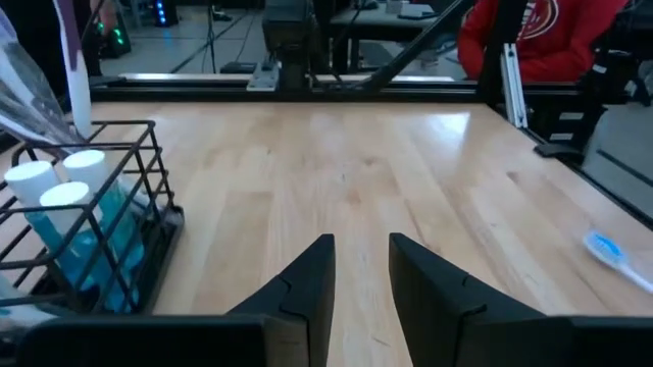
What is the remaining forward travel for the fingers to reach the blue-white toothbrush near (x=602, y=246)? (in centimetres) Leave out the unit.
14.8
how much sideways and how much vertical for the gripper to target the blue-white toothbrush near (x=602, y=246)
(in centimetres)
right by 22.2; down by 8.7
